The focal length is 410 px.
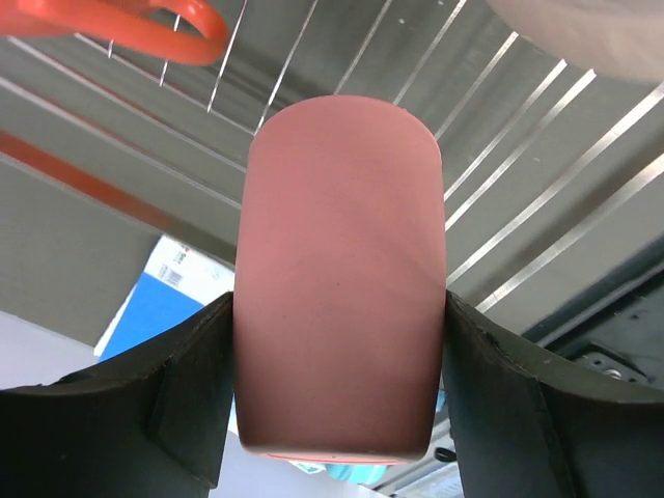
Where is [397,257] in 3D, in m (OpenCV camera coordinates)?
(0.016, 0.002, 0.109)

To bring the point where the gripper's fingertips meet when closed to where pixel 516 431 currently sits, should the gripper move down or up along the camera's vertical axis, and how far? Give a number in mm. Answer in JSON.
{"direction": "down", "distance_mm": 17}

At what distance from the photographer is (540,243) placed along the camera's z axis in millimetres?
292

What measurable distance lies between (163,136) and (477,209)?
0.222 m

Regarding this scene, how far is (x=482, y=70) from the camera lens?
8.80 inches

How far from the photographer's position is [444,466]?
52.0 centimetres

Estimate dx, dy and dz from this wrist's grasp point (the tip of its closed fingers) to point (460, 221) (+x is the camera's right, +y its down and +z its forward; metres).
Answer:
(0.087, -0.039, 0.140)

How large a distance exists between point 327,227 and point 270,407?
0.155 feet

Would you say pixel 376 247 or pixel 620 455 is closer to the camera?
pixel 620 455

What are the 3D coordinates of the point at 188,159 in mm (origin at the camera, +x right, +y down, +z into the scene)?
(-105, -64, 285)

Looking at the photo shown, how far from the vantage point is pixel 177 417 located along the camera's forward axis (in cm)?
8.9

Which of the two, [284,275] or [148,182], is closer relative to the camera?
[284,275]

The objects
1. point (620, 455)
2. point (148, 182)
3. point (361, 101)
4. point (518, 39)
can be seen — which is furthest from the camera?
point (148, 182)

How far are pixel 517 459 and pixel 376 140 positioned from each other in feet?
0.287

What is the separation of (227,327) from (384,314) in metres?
0.051

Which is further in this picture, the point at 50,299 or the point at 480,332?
the point at 50,299

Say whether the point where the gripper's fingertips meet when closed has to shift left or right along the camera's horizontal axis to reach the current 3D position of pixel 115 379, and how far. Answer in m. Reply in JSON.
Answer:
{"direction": "left", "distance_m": 0.041}

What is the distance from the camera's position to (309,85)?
24.1 cm

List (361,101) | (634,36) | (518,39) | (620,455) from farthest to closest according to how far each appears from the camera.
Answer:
(518,39)
(361,101)
(634,36)
(620,455)

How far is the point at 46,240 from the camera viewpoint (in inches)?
14.11

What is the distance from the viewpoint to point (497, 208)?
0.912ft

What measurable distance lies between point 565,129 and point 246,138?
19.9cm

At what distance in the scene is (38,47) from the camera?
24.8cm

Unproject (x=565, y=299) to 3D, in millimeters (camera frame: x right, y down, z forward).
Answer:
(184, 40, 323)

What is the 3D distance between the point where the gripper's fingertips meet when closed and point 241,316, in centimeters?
4.5

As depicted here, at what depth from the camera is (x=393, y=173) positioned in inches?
4.62
